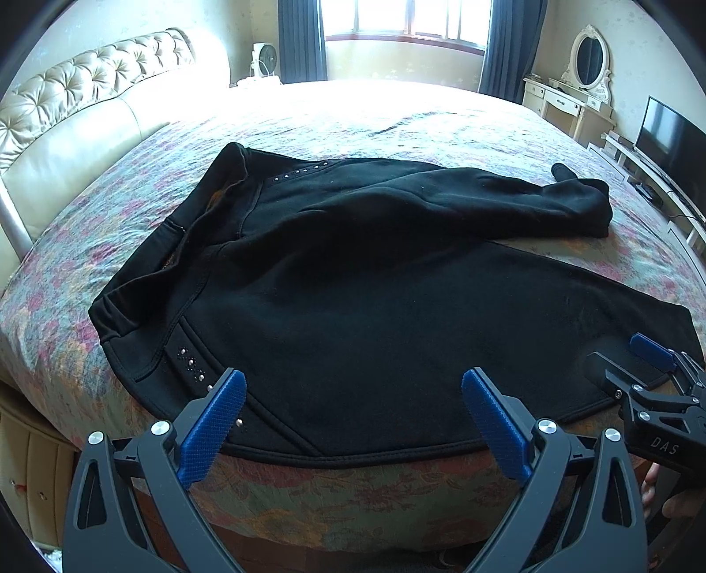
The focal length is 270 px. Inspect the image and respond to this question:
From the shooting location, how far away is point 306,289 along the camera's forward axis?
0.702 ft

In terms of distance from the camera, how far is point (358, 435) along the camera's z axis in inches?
5.80

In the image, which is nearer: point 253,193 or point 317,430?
point 317,430

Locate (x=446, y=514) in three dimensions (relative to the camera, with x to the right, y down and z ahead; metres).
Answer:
(0.060, 0.143, 0.124)

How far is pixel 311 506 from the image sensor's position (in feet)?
0.427

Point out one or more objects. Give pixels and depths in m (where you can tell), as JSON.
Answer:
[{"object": "headboard", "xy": [88, 102]}, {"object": "floral bed", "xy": [397, 119], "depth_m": 0.573}]

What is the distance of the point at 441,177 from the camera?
0.318 m

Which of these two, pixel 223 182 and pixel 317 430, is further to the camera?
pixel 223 182

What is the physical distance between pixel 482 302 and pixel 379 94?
38.59 inches

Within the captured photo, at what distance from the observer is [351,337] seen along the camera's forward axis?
0.623 ft

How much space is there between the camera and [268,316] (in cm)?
19.5

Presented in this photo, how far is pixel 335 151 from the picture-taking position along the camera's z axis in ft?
1.414

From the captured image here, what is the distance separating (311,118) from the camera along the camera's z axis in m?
0.586

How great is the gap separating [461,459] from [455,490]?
0.022 m

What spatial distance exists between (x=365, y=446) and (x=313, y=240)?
0.170 meters

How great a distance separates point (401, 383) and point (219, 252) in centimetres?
20.3

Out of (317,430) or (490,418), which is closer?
(490,418)

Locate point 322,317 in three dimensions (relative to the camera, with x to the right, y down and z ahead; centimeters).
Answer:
(-2.4, 1.8, 19.9)
